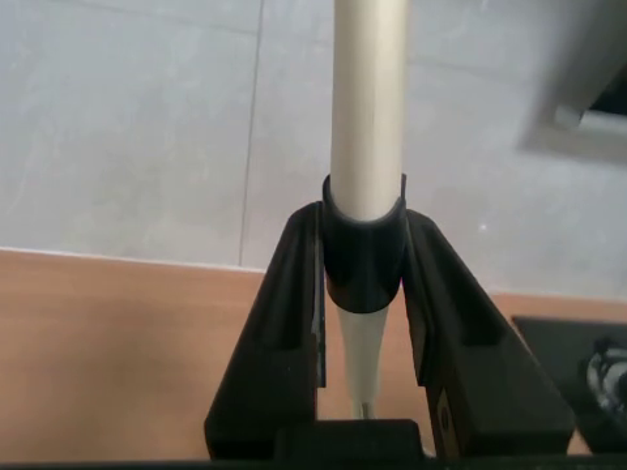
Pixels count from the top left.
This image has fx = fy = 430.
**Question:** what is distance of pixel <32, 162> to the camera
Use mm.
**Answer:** 617 mm.

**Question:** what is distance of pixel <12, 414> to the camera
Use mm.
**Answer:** 458 mm.

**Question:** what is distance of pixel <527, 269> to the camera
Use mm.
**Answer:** 815 mm.

